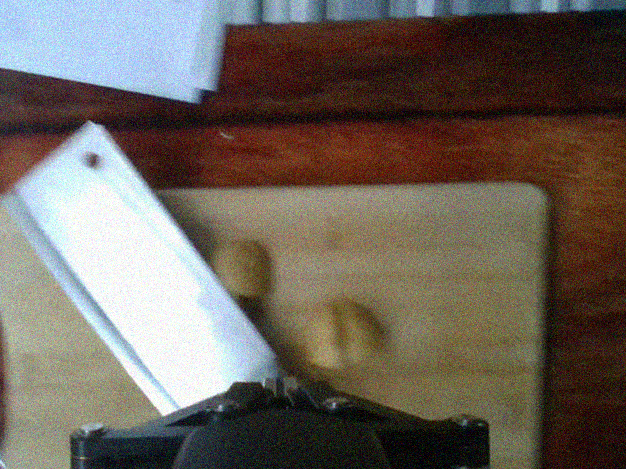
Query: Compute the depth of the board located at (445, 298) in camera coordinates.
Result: 36.9 cm.
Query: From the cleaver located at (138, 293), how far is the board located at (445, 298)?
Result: 18.7 cm.
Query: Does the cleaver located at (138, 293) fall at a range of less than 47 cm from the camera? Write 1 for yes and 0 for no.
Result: 1
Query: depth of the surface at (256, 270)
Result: 35.6 cm.
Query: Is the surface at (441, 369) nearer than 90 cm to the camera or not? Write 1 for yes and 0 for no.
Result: 1
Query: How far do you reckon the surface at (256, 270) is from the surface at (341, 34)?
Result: 15.6 cm.
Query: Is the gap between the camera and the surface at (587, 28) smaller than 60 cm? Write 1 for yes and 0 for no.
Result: 1
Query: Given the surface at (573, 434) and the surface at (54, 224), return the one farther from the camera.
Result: The surface at (573, 434).
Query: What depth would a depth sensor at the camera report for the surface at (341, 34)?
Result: 36.9 cm.
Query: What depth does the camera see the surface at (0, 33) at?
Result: 35.3 cm.
